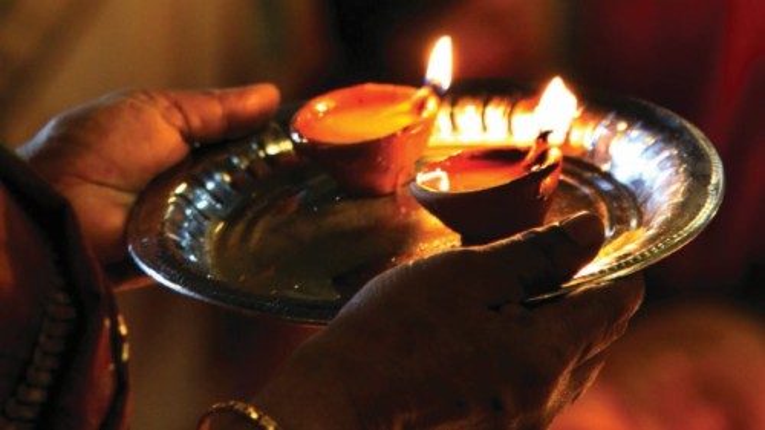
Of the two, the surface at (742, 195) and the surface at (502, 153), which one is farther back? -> surface at (742, 195)
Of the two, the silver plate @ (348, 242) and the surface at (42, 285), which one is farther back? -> silver plate @ (348, 242)
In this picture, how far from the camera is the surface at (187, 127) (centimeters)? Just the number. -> 73.2
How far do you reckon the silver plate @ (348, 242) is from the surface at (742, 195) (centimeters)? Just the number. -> 26.7
